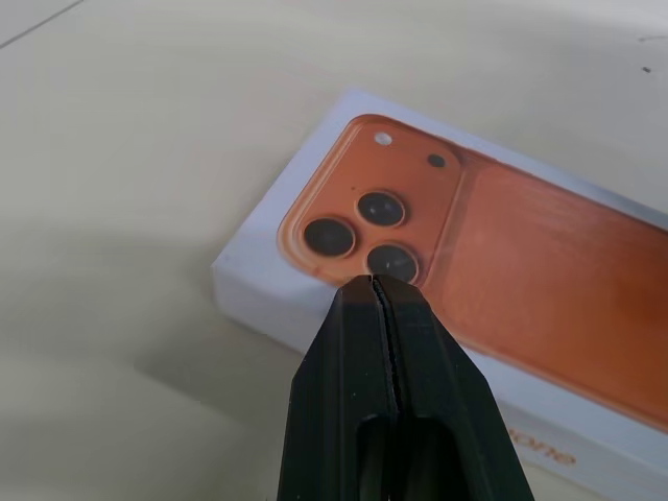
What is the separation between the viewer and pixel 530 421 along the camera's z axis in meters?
0.096

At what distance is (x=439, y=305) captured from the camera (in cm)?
10.9

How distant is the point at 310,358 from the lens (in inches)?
2.71

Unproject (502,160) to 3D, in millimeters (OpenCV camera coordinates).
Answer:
(60, -33, 146)

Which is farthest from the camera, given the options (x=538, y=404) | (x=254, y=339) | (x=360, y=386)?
(x=254, y=339)

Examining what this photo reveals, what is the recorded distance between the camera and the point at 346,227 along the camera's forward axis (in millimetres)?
118

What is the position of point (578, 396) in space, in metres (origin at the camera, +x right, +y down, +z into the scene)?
(0.059, 0.035, 0.098)

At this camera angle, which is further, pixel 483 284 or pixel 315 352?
pixel 483 284

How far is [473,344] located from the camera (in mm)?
103

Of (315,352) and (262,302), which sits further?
(262,302)

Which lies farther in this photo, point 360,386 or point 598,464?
point 598,464

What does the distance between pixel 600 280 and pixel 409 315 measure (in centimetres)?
8.1

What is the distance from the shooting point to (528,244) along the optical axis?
125 mm

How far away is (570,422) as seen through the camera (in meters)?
0.094

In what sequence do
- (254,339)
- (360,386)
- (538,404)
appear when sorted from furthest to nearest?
(254,339) > (538,404) > (360,386)

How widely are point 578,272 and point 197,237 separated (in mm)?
122

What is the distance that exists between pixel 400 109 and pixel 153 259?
102mm

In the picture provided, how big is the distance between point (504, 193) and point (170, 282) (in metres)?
0.113

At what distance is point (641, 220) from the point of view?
14.1cm

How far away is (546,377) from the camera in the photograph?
0.100 metres

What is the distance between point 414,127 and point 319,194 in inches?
1.92

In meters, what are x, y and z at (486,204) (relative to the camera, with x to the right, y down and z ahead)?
(0.049, -0.015, 0.133)

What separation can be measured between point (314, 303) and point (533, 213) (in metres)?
0.081
